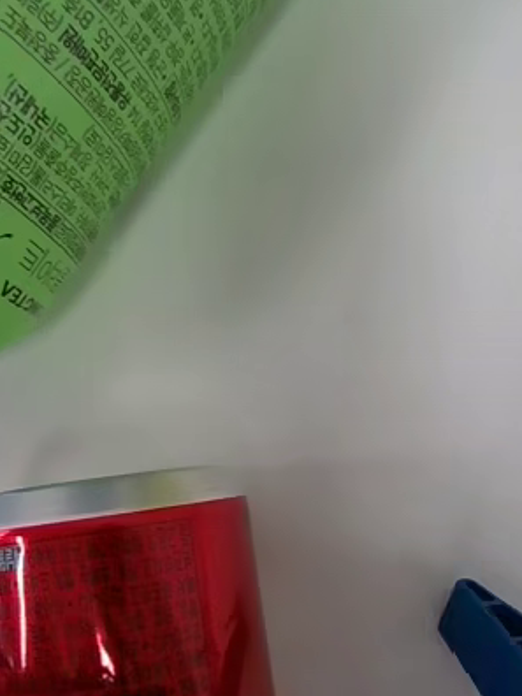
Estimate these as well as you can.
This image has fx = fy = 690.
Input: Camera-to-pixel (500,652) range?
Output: 5 in
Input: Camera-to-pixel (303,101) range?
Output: 6 in
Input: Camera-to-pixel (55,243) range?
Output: 5 in
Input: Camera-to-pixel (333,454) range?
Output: 6 in
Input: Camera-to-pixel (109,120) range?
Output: 5 in
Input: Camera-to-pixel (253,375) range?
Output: 6 in
